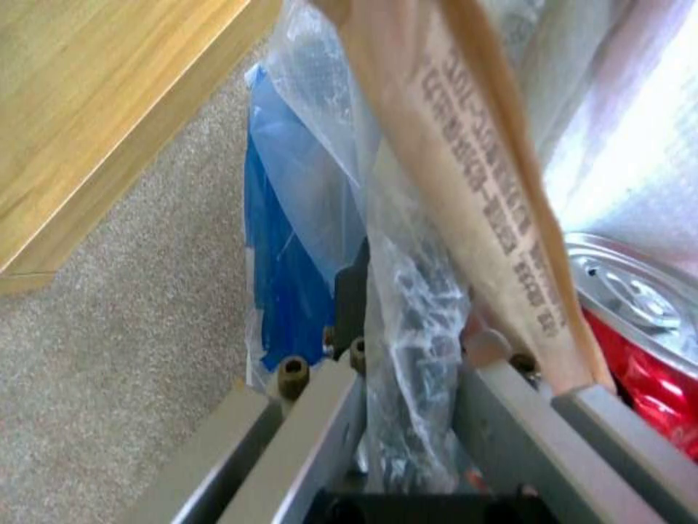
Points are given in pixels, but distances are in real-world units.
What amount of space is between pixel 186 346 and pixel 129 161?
0.458 feet

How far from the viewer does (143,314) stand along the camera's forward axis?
343mm

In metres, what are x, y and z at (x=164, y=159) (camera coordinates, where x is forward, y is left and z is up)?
(0.351, 0.179, 0.076)

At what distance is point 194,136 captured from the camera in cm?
36.1

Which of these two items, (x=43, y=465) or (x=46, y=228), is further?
(x=43, y=465)

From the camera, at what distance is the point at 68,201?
0.256 metres

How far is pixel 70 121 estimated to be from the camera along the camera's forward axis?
0.255 m

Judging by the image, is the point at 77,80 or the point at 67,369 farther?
the point at 67,369

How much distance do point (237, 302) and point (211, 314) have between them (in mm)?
27

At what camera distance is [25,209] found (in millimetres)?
247

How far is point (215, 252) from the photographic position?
1.195 ft

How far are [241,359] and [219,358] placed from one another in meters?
0.021

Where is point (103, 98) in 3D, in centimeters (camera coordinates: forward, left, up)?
(26.1, 17.9, 9.0)

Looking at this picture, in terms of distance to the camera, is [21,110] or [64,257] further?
[64,257]

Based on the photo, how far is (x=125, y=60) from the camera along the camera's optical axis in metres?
0.265

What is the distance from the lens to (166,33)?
27.3 cm

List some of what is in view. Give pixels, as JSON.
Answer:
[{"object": "red can", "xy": [640, 364]}]

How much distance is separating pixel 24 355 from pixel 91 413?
0.068 meters
